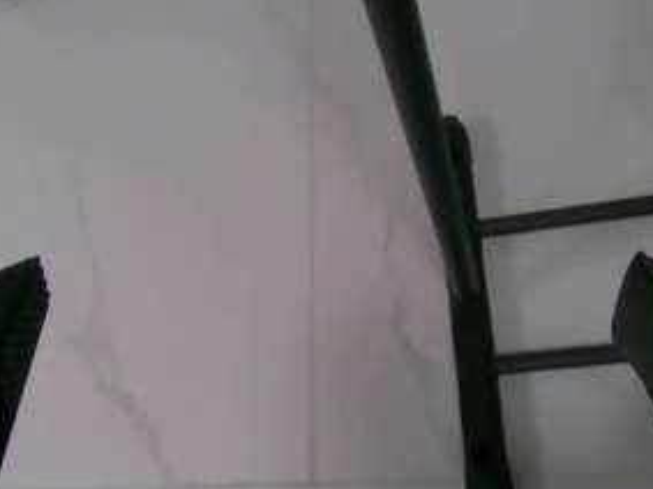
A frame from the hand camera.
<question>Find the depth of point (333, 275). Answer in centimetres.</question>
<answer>80 cm</answer>
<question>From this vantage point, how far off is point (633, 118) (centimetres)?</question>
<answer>79 cm</answer>
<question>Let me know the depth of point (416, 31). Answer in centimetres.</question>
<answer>39 cm</answer>
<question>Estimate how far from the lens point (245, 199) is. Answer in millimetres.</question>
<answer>869 mm</answer>
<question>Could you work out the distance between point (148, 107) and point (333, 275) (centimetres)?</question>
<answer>35 cm</answer>
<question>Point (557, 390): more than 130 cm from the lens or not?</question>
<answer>No</answer>
